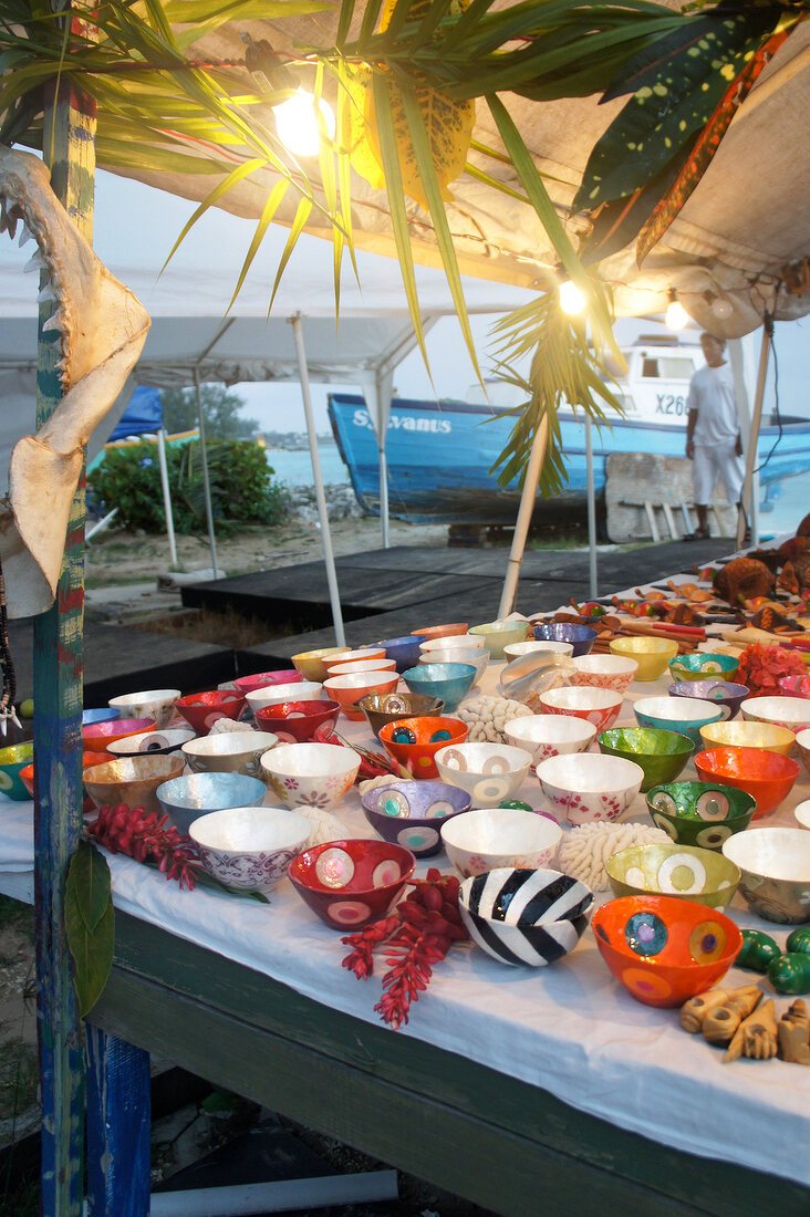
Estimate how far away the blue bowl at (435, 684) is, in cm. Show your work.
Endpoints: (404, 679), (474, 679)
Real size ≈ 12.6 cm
Size in the image = 474 − 404 = 70 px
Focal length ≈ 830 px
Distance from the camera = focal length × real size ÷ size in the image = 830 × 12.6 ÷ 70 = 149.4 cm
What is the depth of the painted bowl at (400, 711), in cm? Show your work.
Endpoints: (370, 726), (441, 699)
Real size ≈ 12.9 cm
Size in the image = √((441 − 370)² + (726 − 699)²) = 76 px
Distance from the camera = focal length × real size ÷ size in the image = 830 × 12.9 ÷ 76 = 140.9 cm
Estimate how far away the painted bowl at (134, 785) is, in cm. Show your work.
Endpoints: (83, 783), (182, 773)
Real size ≈ 13.6 cm
Size in the image = √((182 − 83)² + (783 − 773)²) = 100 px
Distance from the camera = focal length × real size ÷ size in the image = 830 × 13.6 ÷ 100 = 112.9 cm
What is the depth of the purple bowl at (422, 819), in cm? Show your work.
Endpoints: (360, 802), (471, 802)
Real size ≈ 13.7 cm
Size in the image = 471 − 360 = 111 px
Distance from the camera = focal length × real size ÷ size in the image = 830 × 13.7 ÷ 111 = 102.4 cm
